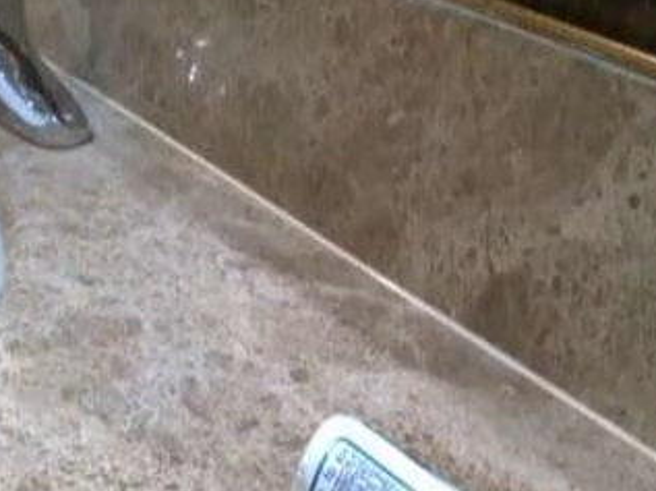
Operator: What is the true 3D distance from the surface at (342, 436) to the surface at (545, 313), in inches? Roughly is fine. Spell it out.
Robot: six inches
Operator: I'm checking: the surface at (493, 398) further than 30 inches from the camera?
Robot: nope
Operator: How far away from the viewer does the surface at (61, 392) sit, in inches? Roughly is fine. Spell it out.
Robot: eleven inches
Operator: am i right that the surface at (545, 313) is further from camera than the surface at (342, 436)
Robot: yep
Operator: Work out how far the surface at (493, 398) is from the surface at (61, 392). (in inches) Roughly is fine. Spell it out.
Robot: eight inches
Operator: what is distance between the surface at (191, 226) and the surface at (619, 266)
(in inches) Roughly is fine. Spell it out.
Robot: ten inches
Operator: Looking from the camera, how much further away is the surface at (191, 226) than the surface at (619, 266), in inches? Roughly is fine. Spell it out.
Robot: four inches
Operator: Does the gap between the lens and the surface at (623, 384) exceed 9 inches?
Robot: yep
